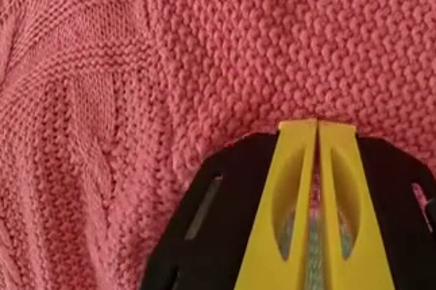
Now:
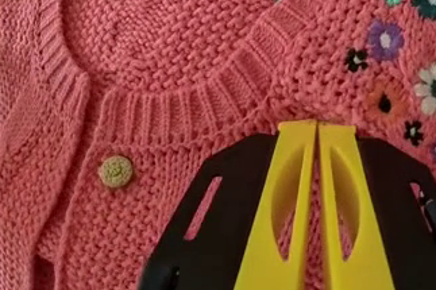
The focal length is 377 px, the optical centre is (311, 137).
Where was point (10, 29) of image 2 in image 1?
out of view
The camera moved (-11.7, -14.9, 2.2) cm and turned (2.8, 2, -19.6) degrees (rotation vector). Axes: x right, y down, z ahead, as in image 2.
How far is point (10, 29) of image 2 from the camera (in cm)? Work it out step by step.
In image 1: out of view, so can't triangulate
Depth ≈ 20.1 cm
